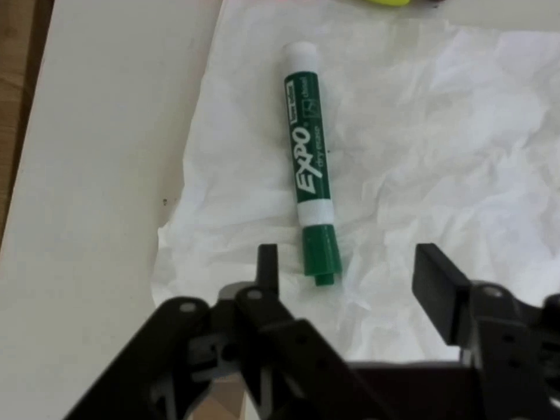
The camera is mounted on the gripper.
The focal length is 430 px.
Q: which one closer to camera, the spot at [417, 256] or the marker near [310, 140]?
A: It's the spot at [417, 256].
Q: What's the distance to the spot at [427, 81] from the camera position? (in inches)
A: I'd estimate 8.5 inches.
Q: Depth of the spot at [68, 240] from the viewer? (in inches)
A: The camera is 8.6 inches from the spot at [68, 240].
Q: Which of the spot at [193, 314] and the spot at [420, 124] is the camera farther from?
A: The spot at [420, 124], I'd say.
Q: What's the distance between the marker near [310, 140] and the spot at [79, 271]? (in inches)
A: Best guess: 5.2 inches.
Q: How far into the scene is the spot at [79, 271], counting from the camera? (in inches)
A: The depth is 8.5 inches.
Q: Checking: how far is the spot at [31, 394] from my camera right now? (in inches)
A: Looks like 8.2 inches.
